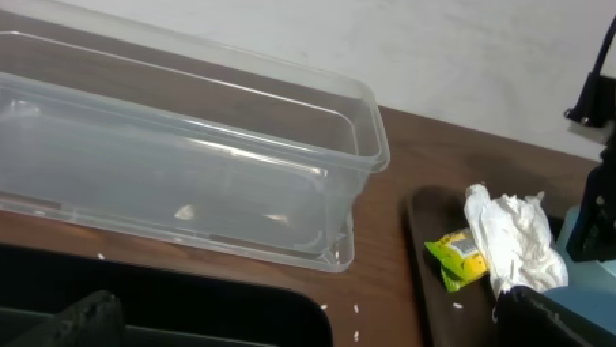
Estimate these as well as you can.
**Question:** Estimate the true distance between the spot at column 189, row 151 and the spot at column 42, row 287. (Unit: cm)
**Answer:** About 10.9 centimeters apart.

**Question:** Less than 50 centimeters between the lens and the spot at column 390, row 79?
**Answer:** no

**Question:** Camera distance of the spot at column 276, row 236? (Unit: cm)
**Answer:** Roughly 32.9 centimeters.

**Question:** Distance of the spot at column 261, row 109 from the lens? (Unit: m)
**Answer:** Depth: 0.394 meters.

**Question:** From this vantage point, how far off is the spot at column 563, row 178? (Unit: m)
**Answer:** Looks like 0.591 meters.

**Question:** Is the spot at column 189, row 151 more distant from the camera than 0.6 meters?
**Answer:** no

